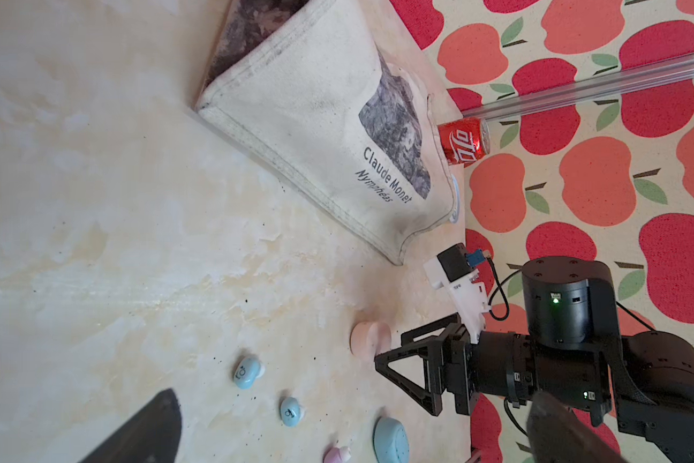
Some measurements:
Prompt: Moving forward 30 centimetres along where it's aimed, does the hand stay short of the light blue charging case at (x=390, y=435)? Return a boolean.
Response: false

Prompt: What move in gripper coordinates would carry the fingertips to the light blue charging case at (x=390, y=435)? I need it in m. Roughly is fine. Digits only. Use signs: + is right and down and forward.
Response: (+0.04, +0.32, +0.19)

